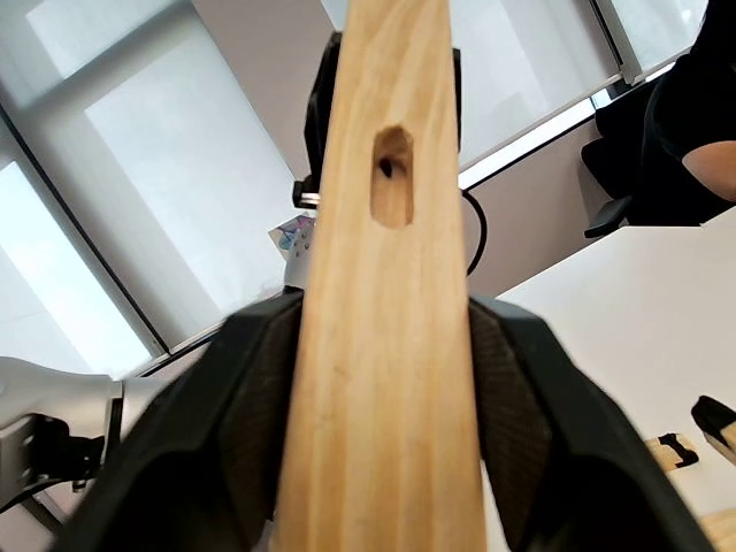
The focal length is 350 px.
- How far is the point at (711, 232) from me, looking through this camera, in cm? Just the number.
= 55.0
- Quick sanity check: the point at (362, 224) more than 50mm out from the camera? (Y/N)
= Y
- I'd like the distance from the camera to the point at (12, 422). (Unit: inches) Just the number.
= 8.6
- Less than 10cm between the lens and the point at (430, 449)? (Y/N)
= Y
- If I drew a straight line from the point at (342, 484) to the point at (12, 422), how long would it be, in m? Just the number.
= 0.276
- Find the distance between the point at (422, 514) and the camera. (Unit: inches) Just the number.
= 2.6
